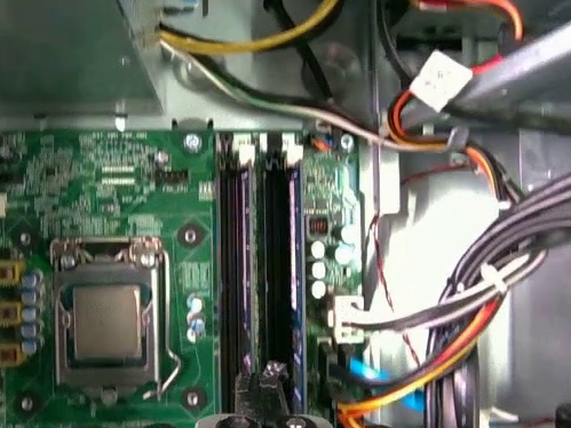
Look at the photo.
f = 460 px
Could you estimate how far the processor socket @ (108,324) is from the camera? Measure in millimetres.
about 202mm

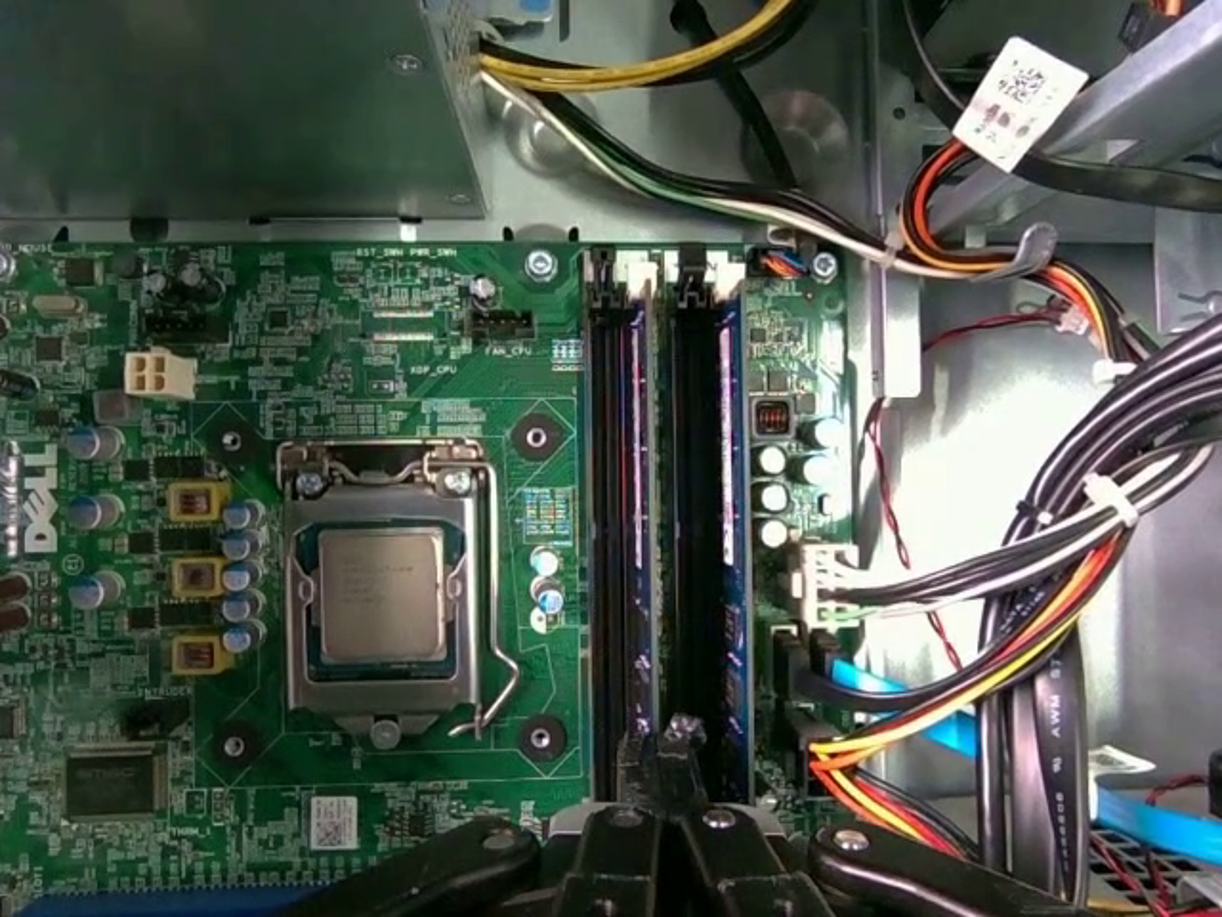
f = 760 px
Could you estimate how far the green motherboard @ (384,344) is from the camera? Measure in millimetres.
about 189mm

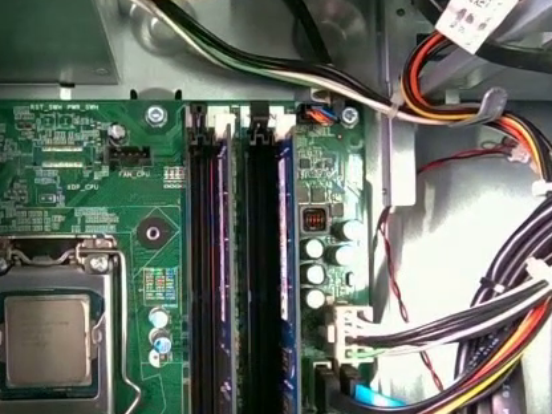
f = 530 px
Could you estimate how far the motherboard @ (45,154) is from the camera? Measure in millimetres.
about 193mm

